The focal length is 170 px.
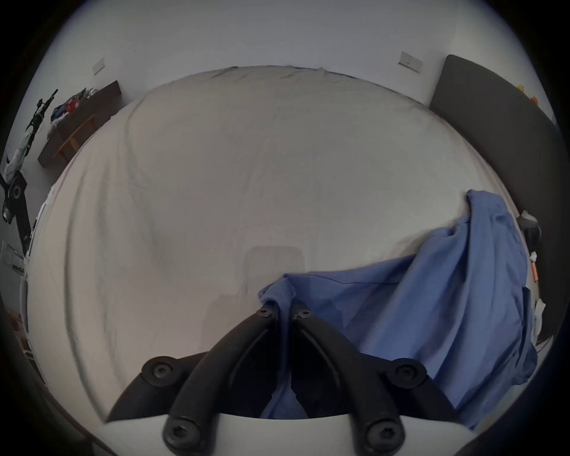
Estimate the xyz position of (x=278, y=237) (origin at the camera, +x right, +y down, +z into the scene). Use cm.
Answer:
(-0.5, 0.7, 13.5)

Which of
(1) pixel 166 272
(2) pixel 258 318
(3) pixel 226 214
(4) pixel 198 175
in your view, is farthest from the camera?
(4) pixel 198 175

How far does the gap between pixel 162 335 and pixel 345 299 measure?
13.9 cm

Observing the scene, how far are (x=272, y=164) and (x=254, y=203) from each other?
0.196ft

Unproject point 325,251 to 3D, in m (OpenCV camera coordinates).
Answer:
(0.032, 0.018, 0.131)

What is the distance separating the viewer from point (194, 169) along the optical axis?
174mm

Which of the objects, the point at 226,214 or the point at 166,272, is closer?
the point at 166,272

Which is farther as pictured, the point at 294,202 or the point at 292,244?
the point at 294,202

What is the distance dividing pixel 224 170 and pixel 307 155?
10.0cm

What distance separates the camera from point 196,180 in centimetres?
16.5

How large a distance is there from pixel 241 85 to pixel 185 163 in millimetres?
408

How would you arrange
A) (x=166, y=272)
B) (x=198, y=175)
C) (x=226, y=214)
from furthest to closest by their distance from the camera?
(x=198, y=175) → (x=226, y=214) → (x=166, y=272)

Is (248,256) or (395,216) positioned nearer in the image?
(248,256)

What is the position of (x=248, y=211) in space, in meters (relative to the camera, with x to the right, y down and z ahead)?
(-0.033, -0.016, 0.147)

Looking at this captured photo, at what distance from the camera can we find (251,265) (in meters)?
0.12

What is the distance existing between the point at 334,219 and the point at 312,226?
0.02 metres

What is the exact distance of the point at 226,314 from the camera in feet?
0.34

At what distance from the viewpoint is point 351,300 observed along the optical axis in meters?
0.11

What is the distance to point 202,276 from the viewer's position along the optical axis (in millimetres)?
115

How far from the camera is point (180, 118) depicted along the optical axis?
0.26 meters

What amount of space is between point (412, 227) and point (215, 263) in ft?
0.63

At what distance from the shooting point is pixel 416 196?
6.74 inches

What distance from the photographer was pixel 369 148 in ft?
0.71
